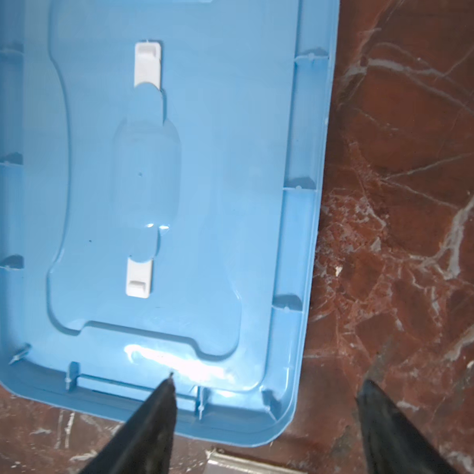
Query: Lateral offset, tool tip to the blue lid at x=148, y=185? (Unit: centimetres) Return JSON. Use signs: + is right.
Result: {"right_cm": -8.0}
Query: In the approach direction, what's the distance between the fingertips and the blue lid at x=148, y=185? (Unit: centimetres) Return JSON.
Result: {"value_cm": 12.5}
